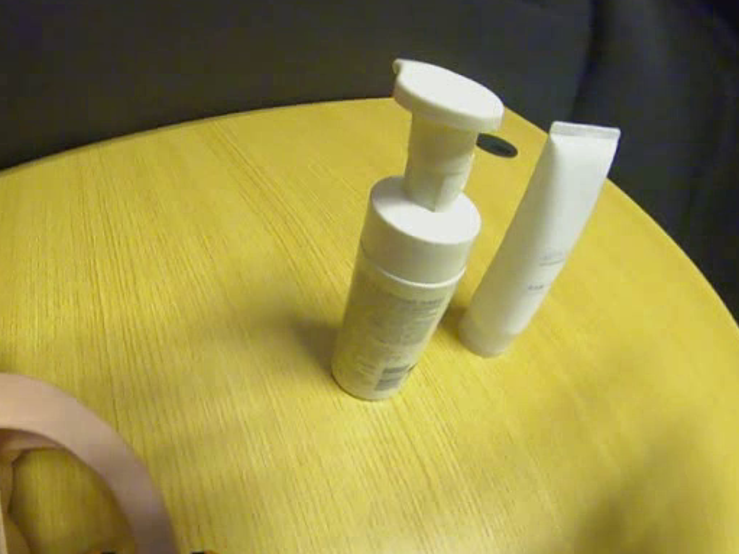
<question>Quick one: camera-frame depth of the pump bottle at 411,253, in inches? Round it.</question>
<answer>I'd estimate 8 inches.</answer>
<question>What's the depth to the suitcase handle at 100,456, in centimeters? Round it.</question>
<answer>13 centimeters from the camera.</answer>
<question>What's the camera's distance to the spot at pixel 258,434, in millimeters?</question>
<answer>The spot at pixel 258,434 sits about 240 millimeters away.</answer>
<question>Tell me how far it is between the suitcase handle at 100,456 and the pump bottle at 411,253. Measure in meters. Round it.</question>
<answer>That's roughly 0.15 meters.</answer>
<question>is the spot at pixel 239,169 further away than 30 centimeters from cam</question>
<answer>Yes.</answer>
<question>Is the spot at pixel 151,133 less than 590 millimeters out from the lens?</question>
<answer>Yes.</answer>
